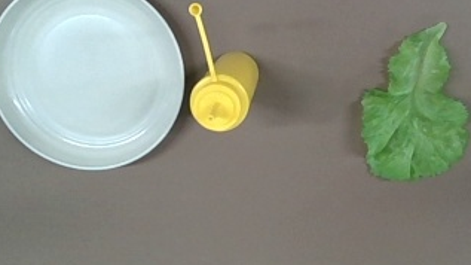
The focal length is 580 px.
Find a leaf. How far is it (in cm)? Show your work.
Pixel: (413, 124)
Endpoints: (396, 53), (427, 176)
Size in the image = √((427 - 396)² + (176 - 53)²) = 127 px
Real size ≈ 13.7 cm
Depth = focal length · real size / size in the image = 580 · 13.7 / 127 = 62.6 cm
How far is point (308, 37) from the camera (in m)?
0.595
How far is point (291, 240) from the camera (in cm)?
64.4
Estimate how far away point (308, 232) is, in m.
0.642
